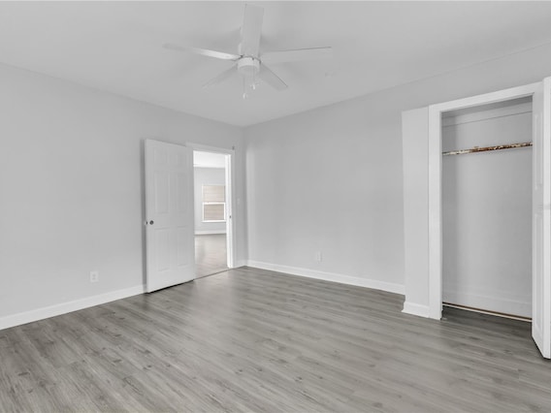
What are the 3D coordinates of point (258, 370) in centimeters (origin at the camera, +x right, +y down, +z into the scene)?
(-13, 118, 217)

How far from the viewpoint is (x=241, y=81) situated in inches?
139

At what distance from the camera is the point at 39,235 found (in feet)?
10.2

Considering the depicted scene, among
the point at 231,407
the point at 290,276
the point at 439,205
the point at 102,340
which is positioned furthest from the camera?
the point at 290,276

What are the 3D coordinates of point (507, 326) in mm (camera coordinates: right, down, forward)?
(2195, 1135, 2958)

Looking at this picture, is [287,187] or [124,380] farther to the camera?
[287,187]

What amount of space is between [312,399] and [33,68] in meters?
3.96

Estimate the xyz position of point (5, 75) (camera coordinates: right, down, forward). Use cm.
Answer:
(-271, -132, 291)

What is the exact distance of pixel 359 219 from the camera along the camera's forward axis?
4250 mm

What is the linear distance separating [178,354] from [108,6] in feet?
8.80

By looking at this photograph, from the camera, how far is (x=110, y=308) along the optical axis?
11.3 ft

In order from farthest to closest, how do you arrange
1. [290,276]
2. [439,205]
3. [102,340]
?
[290,276] → [439,205] → [102,340]

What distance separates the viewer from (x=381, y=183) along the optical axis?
4.04m

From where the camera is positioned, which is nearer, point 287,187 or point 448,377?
point 448,377

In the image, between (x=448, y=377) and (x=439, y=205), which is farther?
(x=439, y=205)

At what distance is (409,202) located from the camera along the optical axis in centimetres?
331

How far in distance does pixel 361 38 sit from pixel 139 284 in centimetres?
386

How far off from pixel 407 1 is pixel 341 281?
339 cm

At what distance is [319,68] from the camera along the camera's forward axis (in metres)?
3.25

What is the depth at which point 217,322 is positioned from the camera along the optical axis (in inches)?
120

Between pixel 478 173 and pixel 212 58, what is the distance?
9.95 ft

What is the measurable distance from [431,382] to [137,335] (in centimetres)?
241

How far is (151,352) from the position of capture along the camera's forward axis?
2.43m
